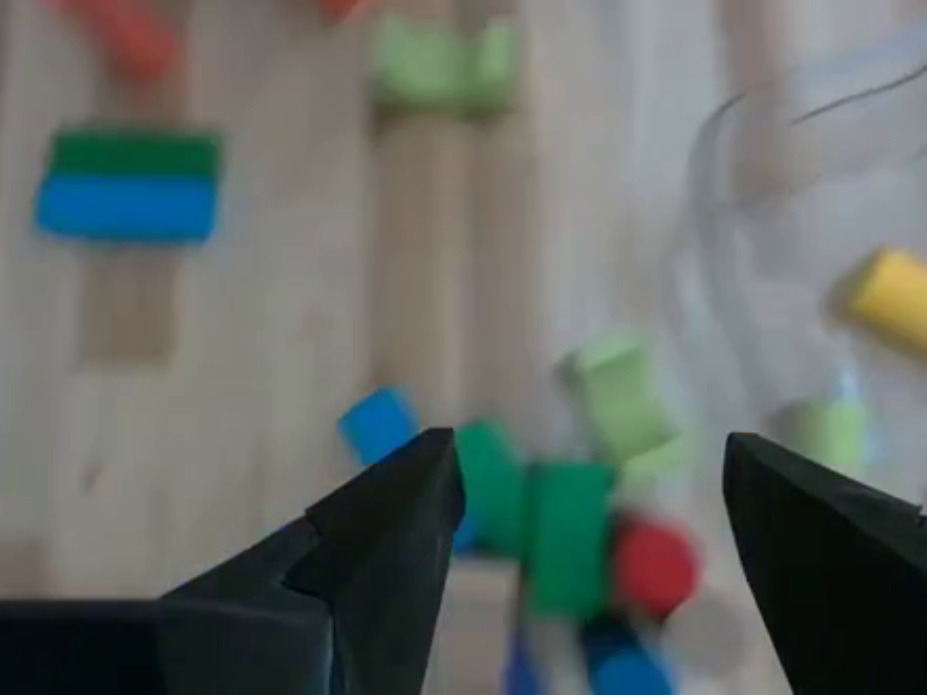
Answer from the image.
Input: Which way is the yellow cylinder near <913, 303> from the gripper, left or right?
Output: Right.
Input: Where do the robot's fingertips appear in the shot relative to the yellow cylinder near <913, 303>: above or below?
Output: Below.
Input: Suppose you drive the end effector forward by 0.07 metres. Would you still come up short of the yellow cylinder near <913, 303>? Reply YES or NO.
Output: YES.
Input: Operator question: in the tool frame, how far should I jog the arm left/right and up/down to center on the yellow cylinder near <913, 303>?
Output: Right 0.152 metres / down 0.030 metres.
